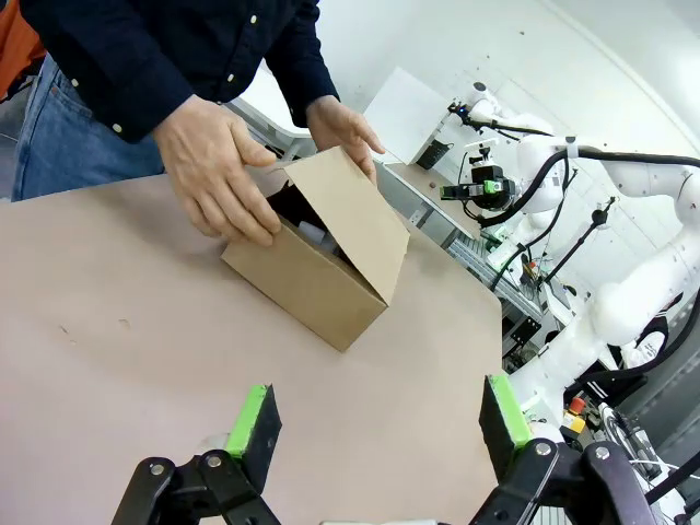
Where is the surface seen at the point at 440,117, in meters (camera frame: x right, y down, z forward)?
(0.500, -0.848, 2.081)

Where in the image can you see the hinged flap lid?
(348, 219)

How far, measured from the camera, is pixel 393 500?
0.322 metres

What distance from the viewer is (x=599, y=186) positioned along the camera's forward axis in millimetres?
2839

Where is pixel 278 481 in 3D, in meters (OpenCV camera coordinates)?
(-0.057, 0.167, 0.277)

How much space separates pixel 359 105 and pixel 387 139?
1332 mm

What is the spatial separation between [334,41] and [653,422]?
4098 millimetres

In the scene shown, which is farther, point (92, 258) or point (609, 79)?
point (609, 79)

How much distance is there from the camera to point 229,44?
497mm

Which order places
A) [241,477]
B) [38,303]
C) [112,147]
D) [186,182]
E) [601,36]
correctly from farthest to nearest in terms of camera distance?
[601,36] → [112,147] → [186,182] → [38,303] → [241,477]

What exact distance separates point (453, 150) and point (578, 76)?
50.68 inches

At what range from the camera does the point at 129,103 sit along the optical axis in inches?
13.18

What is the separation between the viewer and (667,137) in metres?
2.461

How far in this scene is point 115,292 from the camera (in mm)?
313

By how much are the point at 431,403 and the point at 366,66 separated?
121.78 inches

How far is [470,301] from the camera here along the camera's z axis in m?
0.837

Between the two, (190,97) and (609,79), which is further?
(609,79)

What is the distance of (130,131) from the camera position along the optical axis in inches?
13.82
